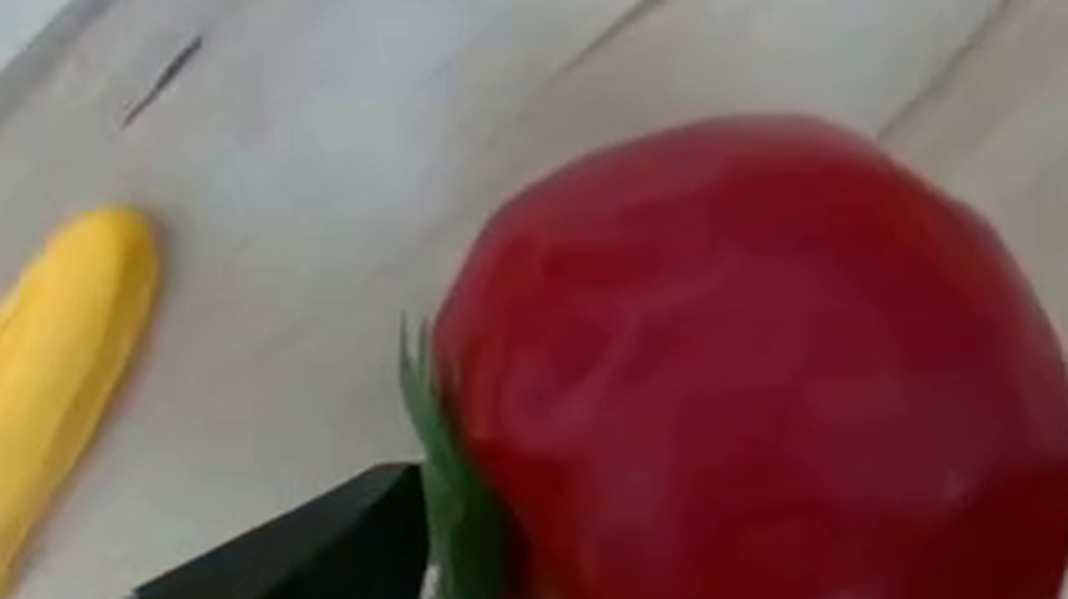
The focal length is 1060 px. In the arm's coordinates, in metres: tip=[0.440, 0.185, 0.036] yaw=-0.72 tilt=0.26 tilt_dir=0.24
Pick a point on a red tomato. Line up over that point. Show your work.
Red tomato: pixel (750, 470)
Spot straight below the gripper: (779, 517)
Offset right in the picture ≈ -0.010 m
Offset up in the picture ≈ 0.013 m
Picture right, in the arm's axes = (cos(yaw), sin(yaw)) = (cos(-0.72), sin(-0.72)) = (0.752, -0.659)
Picture up, in the arm's axes = (-sin(yaw), cos(yaw)) = (0.659, 0.752)
Move = offset right * picture right + offset up * picture up = -0.010 * (0.752, -0.659) + 0.013 * (0.659, 0.752) = (0.001, 0.016) m
Target = tip + move = (0.440, 0.185) + (0.001, 0.016) = (0.441, 0.201) m
Distance to move = sqrt(0.001^2 + 0.016^2) = 0.016 m
Lined up to begin with (within 0.02 m)? 0.016 < 0.02, so yes
